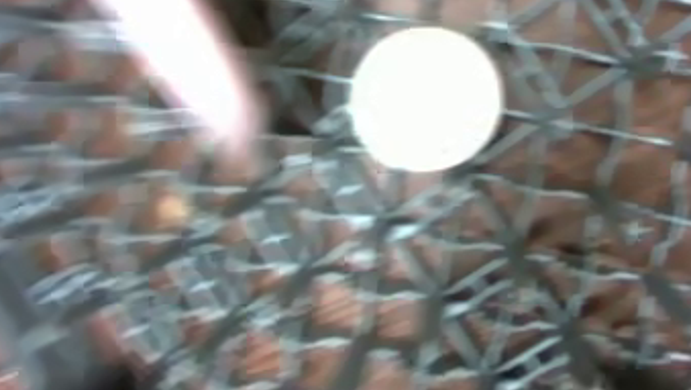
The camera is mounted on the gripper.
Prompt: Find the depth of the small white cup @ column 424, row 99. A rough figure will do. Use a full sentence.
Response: The range from the camera to the small white cup @ column 424, row 99 is 10 in.

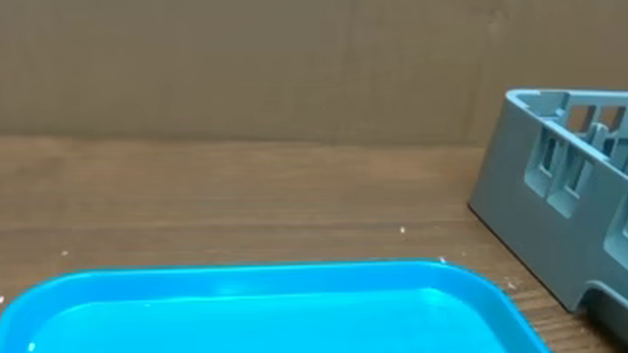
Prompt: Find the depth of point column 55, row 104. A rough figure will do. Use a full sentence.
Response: The range from the camera to point column 55, row 104 is 23 in.

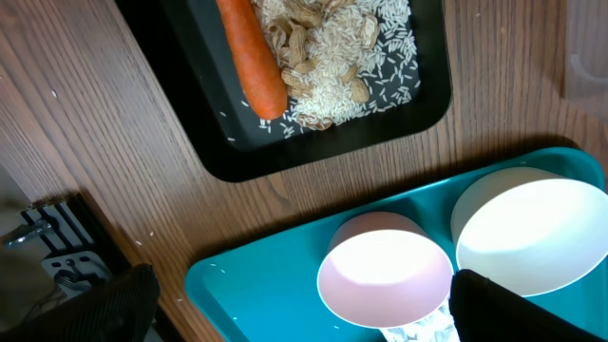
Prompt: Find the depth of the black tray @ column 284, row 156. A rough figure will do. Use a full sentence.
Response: The range from the camera to the black tray @ column 284, row 156 is 10 in.

